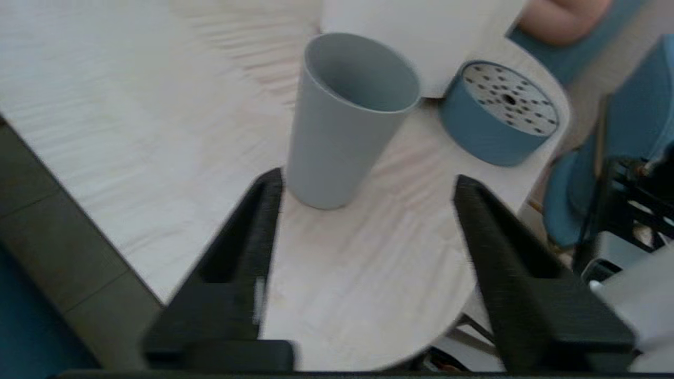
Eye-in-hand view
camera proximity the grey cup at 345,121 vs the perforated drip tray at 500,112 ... The grey cup
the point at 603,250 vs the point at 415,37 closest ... The point at 415,37
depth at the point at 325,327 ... 9.2 inches
